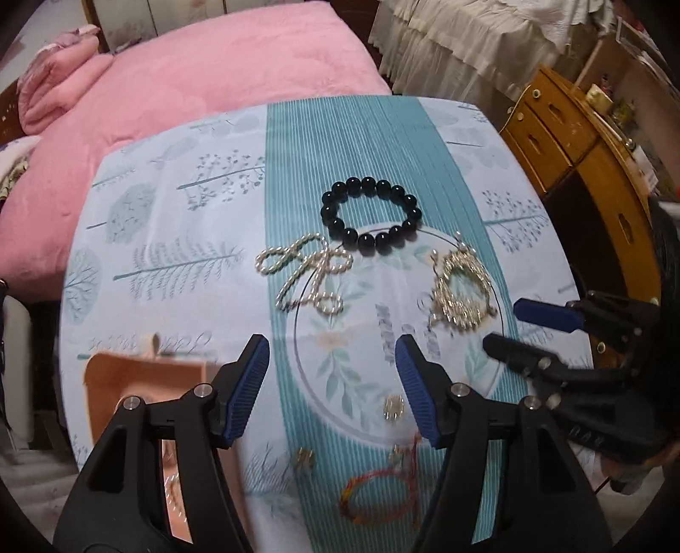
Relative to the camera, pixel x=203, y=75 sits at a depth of 23.3 inches.
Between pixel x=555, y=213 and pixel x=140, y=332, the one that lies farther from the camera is pixel x=555, y=213.
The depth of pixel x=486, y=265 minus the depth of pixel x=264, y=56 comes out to -15.1 inches.
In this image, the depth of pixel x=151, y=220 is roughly 9.4 inches.
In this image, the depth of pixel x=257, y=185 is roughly 10.2 inches.
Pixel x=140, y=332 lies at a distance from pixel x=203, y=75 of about 32.3 inches.
